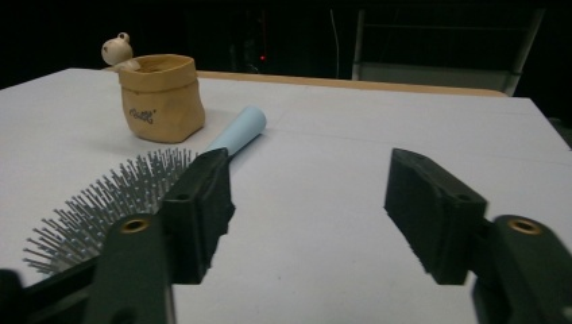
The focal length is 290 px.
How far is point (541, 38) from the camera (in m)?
1.258
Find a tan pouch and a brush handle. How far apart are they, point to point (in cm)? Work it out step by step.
Tan pouch: pixel (163, 111), depth ≈ 28.8 cm
Brush handle: pixel (247, 124), depth ≈ 28.8 cm
Gap in the image plane ≈ 8.3 cm
Depth gap = 28.8 − 28.8 = 0.0 cm
Straight-line distance = √(gap in the image plane² + depth gap²) = √(8.3² + 0.0²) = 8.3 cm
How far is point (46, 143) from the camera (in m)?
0.324
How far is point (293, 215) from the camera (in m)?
0.212
